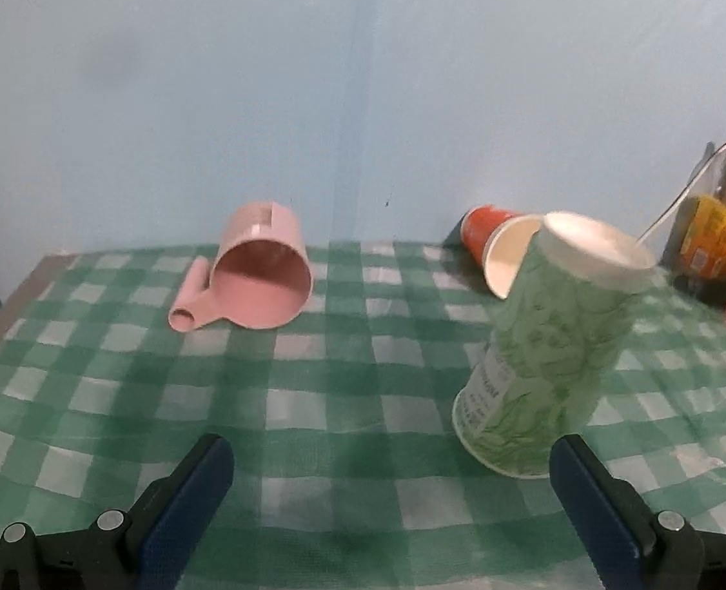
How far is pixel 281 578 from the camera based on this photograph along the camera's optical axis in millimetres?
139

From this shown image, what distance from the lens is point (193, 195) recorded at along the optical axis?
1.242 ft

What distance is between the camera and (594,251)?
0.143 metres

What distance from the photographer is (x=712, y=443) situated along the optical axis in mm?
209

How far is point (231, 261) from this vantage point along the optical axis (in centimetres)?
31.9

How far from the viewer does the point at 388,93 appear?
0.355 m

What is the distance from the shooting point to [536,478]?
19.4cm

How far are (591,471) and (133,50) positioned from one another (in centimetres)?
44.9

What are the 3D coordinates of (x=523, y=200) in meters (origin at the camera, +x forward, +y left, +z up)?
(0.439, -0.190, 0.116)

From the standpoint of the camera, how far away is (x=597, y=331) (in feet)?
0.491

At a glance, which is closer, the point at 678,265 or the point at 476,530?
the point at 476,530

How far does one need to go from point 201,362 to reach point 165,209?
213mm

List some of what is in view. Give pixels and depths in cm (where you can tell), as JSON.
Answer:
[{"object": "pink mug", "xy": [257, 285], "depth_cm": 32.6}, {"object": "green-patterned paper cup", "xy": [547, 353], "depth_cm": 16.4}, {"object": "orange paper cup", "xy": [499, 249]}, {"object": "green checked tablecloth", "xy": [328, 378], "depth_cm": 25.3}]

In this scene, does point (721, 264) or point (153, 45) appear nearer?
point (153, 45)

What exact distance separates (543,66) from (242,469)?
45.7 centimetres

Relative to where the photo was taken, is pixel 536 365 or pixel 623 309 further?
pixel 536 365

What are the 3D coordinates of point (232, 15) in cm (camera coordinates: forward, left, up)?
(28.8, 12.6, 26.2)

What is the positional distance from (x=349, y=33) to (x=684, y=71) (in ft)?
1.505
